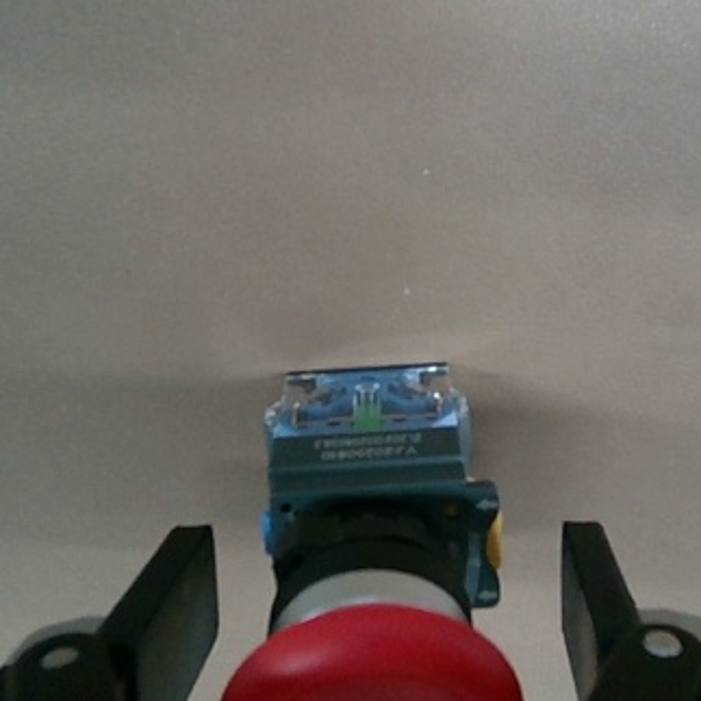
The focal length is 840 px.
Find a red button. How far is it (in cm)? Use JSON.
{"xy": [361, 680], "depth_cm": 10.9}
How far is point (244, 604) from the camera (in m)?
0.189
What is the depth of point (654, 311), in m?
0.172
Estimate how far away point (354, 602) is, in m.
0.118
